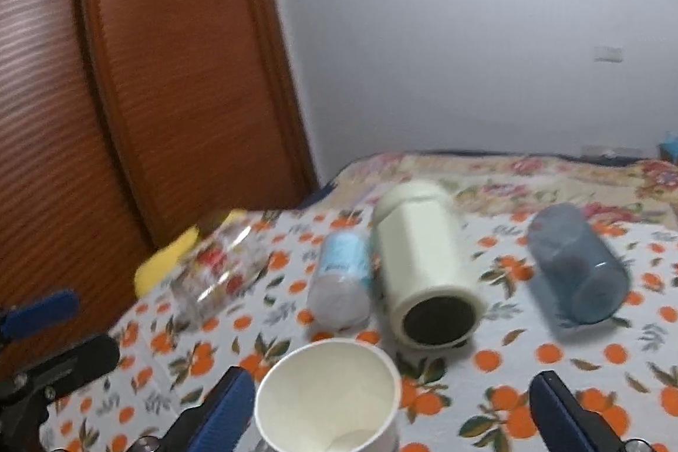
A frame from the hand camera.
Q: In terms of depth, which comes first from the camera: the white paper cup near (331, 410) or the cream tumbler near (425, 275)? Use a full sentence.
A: Checking the white paper cup near (331, 410) against the cream tumbler near (425, 275), the one with less depth is the white paper cup.
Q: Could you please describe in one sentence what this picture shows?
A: A gripper reaches over a surface covered with an orange-patterned cloth, on which there are a pale cup, a cream tumbler-like container, a clear bottle with a light-blue label, a grey-blue translucent container and a clear package, with brown panels and a pale wall behind.
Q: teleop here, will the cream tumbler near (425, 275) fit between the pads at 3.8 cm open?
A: no
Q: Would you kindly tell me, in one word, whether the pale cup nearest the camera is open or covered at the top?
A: Open
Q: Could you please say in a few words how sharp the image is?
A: Somewhat blurry and soft
